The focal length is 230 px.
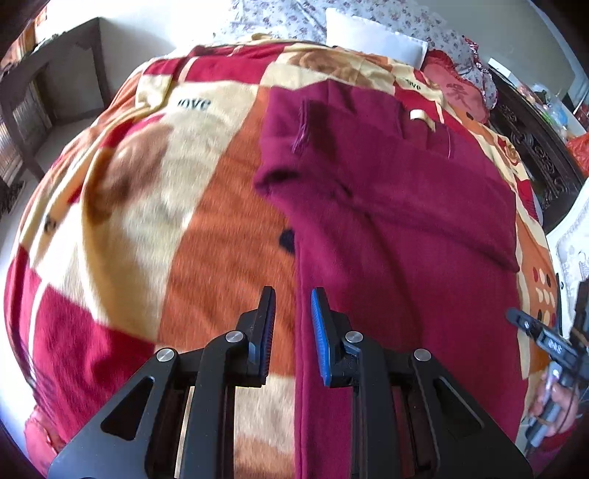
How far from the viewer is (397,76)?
1.317 feet

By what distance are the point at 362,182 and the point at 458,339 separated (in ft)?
0.606

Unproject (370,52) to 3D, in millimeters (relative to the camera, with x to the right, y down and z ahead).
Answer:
(262, -625, 526)

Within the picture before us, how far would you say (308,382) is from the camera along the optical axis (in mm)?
135

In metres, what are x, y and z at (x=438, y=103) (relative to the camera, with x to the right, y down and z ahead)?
(0.362, -0.337, 0.392)

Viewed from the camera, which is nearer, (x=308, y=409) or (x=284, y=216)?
(x=308, y=409)

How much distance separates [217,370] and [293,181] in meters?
0.162

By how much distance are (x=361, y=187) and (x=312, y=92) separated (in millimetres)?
137

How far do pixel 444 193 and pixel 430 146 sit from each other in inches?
3.20

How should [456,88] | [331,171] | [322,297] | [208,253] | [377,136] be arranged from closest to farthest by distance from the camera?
[322,297]
[208,253]
[331,171]
[377,136]
[456,88]

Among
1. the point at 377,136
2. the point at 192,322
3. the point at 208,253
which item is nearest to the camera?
the point at 192,322

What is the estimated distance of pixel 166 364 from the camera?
0.060 meters

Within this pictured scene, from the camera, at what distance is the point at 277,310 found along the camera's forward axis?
16.3 cm

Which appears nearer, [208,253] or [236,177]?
[208,253]

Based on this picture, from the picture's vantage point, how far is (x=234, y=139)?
0.713 feet

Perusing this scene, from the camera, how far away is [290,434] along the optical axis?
122 mm

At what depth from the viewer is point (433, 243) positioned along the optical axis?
8.22 inches

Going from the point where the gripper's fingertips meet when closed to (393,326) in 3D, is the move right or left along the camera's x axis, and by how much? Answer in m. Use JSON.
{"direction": "right", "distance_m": 0.075}

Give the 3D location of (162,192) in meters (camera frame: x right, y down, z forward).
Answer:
(-0.115, -0.043, 0.176)

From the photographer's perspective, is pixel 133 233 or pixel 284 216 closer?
pixel 133 233

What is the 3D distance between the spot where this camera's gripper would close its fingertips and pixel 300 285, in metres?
0.039

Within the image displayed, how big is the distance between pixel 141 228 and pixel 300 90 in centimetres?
23.2

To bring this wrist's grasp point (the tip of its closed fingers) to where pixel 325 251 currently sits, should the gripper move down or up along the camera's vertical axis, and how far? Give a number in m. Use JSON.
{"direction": "up", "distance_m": 0.028}

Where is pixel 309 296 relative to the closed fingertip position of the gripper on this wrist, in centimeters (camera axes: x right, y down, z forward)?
(1.3, 0.6, 3.2)

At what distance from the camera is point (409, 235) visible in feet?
0.678

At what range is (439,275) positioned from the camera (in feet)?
0.631

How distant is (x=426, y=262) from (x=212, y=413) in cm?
21.8
